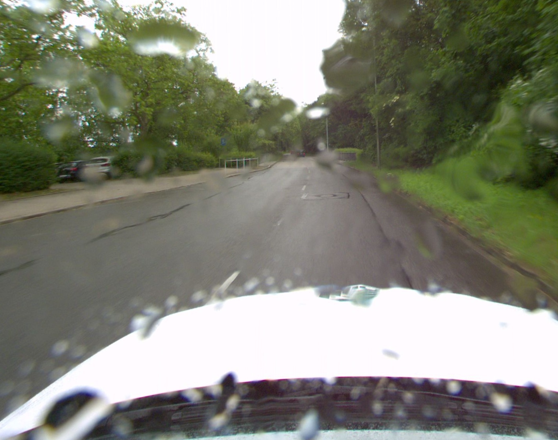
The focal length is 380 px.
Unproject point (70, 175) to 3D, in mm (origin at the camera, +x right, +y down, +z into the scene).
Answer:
(-13496, -3174, 27892)

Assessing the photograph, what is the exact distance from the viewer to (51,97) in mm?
25742

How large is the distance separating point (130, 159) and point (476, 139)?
824 inches

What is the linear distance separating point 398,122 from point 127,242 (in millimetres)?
16334

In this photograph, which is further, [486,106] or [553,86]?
[486,106]

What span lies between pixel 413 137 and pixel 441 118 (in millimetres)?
2260

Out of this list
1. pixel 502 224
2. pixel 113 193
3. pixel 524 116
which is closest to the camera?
pixel 502 224

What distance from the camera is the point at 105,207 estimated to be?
45.6 ft

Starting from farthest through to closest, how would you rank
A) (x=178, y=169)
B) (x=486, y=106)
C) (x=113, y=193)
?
(x=178, y=169) → (x=113, y=193) → (x=486, y=106)

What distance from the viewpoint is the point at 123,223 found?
31.6ft

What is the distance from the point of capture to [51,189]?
1896 cm

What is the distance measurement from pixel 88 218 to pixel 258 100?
56588mm

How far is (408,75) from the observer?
817 inches

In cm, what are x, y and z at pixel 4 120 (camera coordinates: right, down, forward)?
(-1771, -678, 2773)

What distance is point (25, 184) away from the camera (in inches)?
690

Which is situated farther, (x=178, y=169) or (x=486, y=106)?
(x=178, y=169)

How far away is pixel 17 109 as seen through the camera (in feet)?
91.1

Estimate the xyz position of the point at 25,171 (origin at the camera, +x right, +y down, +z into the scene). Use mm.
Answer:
(-9995, -2138, 17225)

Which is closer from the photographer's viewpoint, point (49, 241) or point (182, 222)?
point (49, 241)

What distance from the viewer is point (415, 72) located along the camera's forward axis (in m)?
18.8

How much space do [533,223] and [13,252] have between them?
852cm

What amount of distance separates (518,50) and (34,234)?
10.3 meters

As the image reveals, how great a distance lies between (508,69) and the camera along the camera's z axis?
39.7ft
